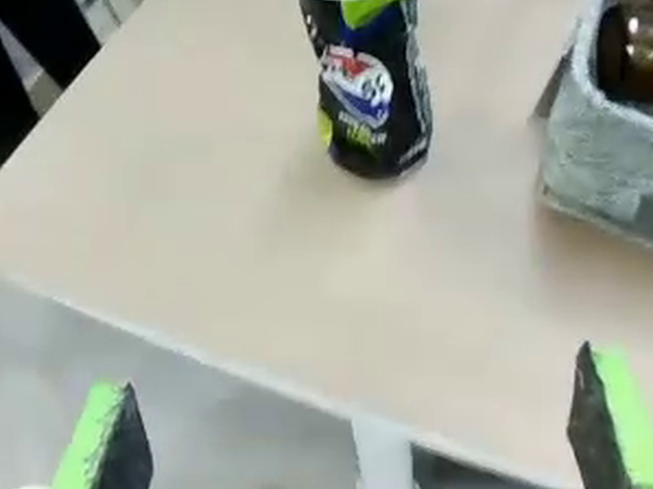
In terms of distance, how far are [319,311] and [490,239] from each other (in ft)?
0.313

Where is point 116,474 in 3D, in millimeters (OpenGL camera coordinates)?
(-34, -39, -127)

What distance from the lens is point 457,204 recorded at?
0.420 meters

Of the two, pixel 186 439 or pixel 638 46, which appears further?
pixel 186 439

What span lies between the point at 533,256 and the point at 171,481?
96.1 centimetres

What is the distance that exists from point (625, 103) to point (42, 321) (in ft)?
4.191

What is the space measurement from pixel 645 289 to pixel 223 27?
32.1 cm

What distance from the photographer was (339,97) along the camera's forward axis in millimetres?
395

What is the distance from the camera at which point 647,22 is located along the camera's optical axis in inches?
16.16

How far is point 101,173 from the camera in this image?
457mm

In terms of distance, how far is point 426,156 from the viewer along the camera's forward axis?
43.9 centimetres

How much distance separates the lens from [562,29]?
48.8cm

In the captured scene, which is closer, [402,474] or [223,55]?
[223,55]

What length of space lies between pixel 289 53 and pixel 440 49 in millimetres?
97

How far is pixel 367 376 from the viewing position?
1.208 feet

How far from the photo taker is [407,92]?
0.395m

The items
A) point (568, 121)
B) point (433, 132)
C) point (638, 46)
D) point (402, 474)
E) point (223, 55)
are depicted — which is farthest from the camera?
point (402, 474)

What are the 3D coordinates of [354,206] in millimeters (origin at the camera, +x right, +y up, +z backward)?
(15, 20, -425)

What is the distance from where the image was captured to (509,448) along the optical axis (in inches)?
13.41

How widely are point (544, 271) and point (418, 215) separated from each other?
7.4 cm

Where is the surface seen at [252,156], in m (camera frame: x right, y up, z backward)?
(-0.042, 0.051, -0.453)

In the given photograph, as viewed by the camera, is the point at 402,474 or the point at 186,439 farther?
the point at 186,439

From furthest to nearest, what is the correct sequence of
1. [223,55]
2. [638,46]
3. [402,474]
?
[402,474] → [223,55] → [638,46]
